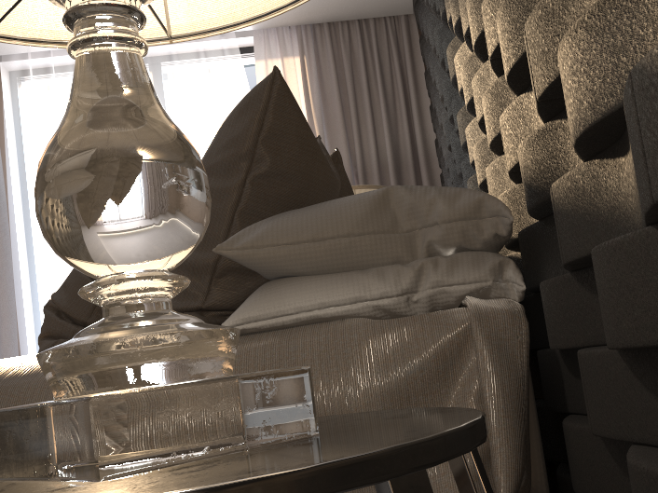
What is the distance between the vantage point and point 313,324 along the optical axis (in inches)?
49.5

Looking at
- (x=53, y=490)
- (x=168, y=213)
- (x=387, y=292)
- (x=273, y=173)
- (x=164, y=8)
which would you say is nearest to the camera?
(x=53, y=490)

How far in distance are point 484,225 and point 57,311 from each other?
1.11m

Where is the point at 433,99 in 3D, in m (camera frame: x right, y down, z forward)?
(0.51, -0.72, 4.01)

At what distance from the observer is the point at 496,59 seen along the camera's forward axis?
140cm

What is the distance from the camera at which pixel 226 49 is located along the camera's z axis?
4.88 metres

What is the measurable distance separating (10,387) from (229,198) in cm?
55

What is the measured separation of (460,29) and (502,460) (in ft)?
4.22

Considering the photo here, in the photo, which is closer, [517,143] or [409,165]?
[517,143]

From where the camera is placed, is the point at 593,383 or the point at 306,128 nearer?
the point at 593,383

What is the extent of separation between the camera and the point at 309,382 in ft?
1.93

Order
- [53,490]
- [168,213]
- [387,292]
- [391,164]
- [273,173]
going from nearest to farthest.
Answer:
[53,490], [168,213], [387,292], [273,173], [391,164]

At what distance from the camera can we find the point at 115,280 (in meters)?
0.57

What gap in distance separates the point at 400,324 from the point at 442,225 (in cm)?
19

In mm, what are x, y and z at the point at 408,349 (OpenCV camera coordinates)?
(114, 147, 1158)

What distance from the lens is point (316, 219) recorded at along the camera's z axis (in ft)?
4.33

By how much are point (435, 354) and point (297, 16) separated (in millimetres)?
3873

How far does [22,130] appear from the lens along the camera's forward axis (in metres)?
4.72

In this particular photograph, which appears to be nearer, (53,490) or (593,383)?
(53,490)

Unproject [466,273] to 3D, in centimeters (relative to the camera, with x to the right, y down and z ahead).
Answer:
(21, 4, 122)

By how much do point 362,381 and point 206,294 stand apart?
56 centimetres

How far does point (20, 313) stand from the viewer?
4.58 meters

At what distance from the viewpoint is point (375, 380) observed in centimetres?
114
